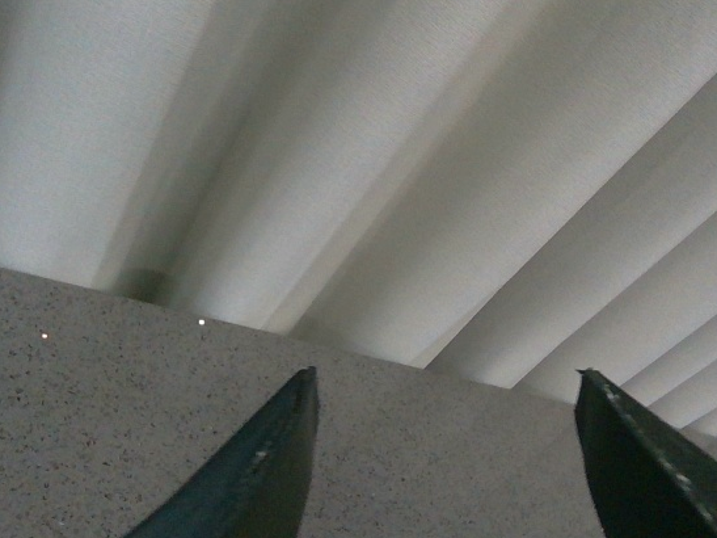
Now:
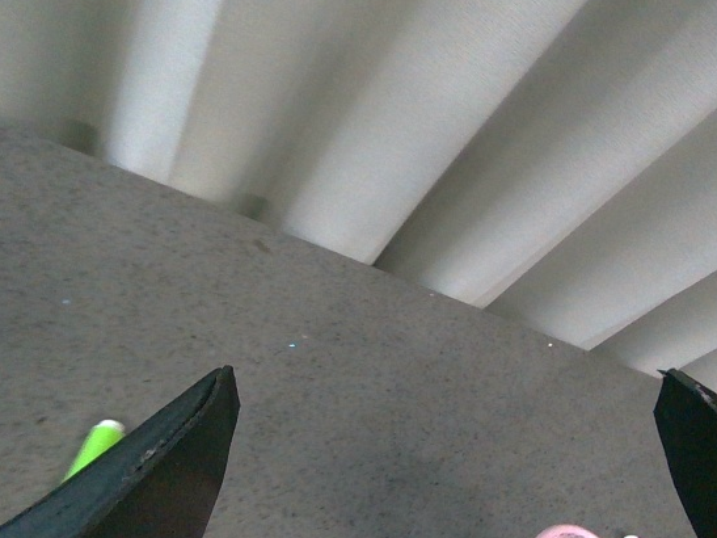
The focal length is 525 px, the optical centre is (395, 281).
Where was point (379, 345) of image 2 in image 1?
[101, 395]
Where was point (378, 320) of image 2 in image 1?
[104, 361]
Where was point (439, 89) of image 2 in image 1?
[115, 5]
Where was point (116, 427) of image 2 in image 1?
out of view
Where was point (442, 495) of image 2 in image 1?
out of view
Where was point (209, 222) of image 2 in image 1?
out of view
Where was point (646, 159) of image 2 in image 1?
[427, 110]
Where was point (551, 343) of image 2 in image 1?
[373, 365]
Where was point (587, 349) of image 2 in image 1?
[420, 368]
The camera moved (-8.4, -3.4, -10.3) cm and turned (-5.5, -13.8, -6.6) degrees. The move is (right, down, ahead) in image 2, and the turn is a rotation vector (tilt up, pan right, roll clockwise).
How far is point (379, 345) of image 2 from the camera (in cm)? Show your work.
Match in image 1: (101, 395)
Lens distortion: small
Without the rotation = (101, 395) rotated by (5.5, 13.8, 6.6) degrees = (245, 311)
Parallax in x = 245 − 379 = -134 px
Pixels from centre = 245 − 395 = -150 px
Depth = (focal length × move right − pixels from centre × move ahead) ÷ parallax = (525 × (-8.4) − (-150) × (-10.3)) ÷ (-134) = (-4410 − 1545) ÷ (-134) = -5955 ÷ (-134) = 44.4 cm
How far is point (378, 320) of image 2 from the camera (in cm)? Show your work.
Match in image 1: (104, 361)
Lens distortion: small
Without the rotation = (104, 361) rotated by (5.5, 13.8, 6.6) degrees = (250, 281)
Parallax in x = 250 − 378 = -128 px
Pixels from centre = 250 − 395 = -145 px
Depth = (focal length × move right − pixels from centre × move ahead) ÷ parallax = (525 × (-8.4) − (-145) × (-10.3)) ÷ (-128) = (-4410 − 1493.5) ÷ (-128) = -5903.5 ÷ (-128) = 46.1 cm
